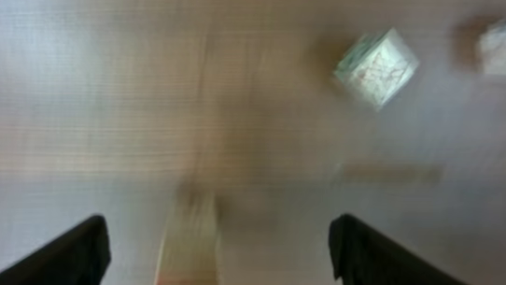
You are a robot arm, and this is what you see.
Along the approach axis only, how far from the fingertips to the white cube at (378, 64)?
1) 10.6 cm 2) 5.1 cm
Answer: 1) 10.6 cm
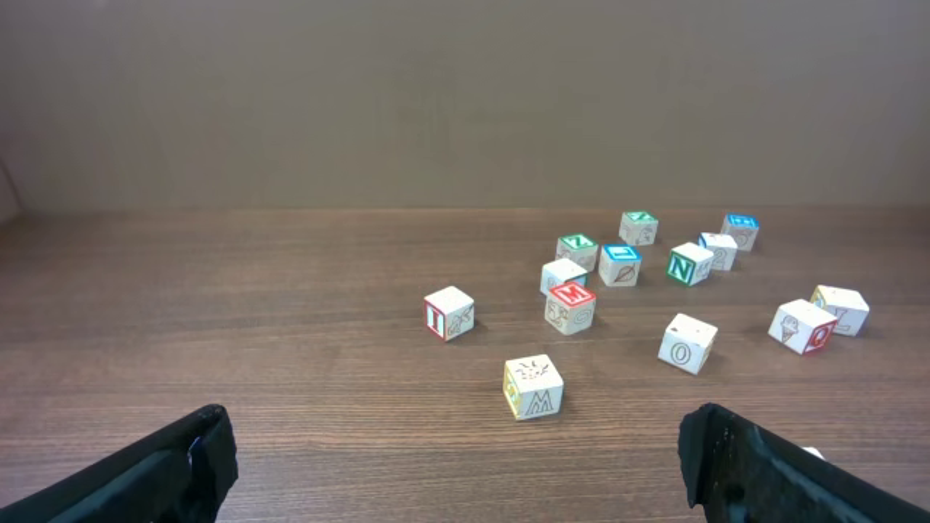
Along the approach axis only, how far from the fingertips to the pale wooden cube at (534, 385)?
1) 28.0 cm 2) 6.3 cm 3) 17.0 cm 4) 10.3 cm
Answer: 3) 17.0 cm
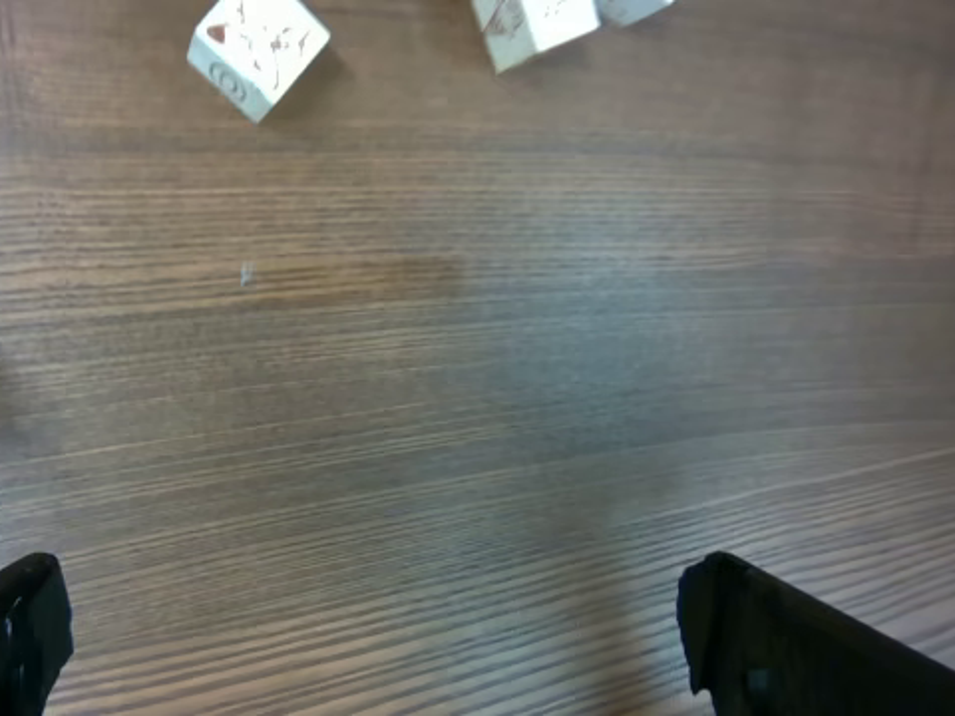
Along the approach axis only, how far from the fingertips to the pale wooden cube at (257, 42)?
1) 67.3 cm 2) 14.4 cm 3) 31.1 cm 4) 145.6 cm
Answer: 2) 14.4 cm
